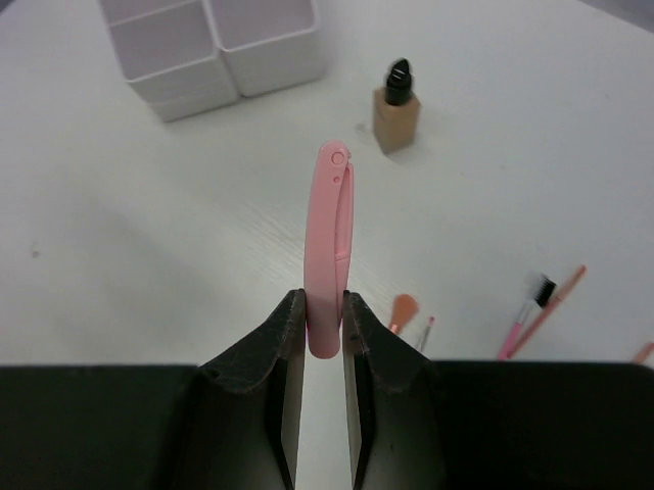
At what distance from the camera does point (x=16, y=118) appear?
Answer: The depth is 46.7 cm.
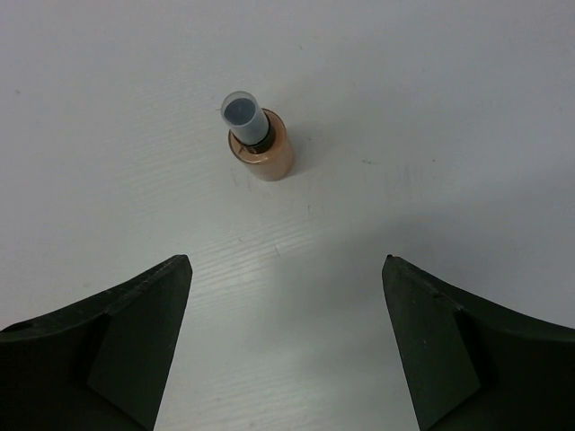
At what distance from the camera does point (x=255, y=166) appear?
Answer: The depth is 21.7 cm.
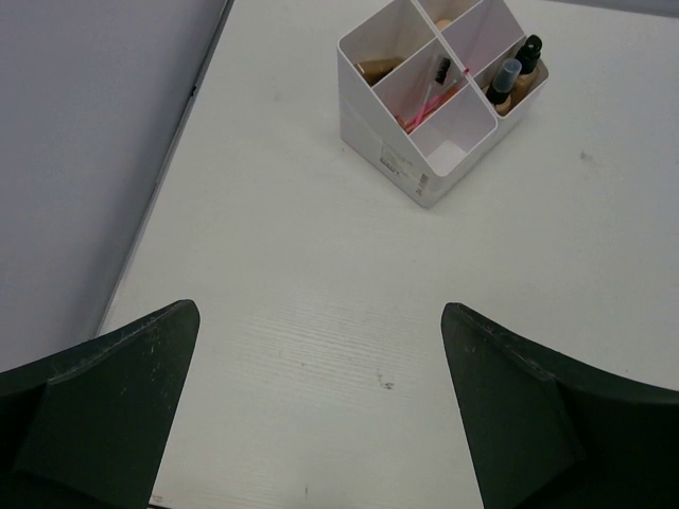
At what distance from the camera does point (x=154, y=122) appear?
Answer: The depth is 49.0 cm.
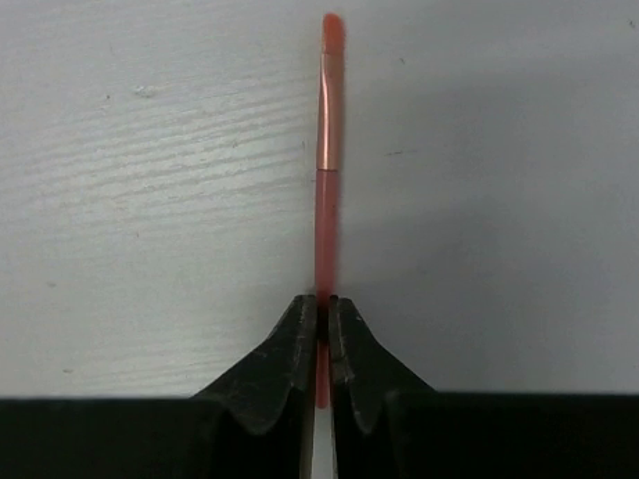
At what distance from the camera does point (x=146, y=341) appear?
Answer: The depth is 15.4 cm.
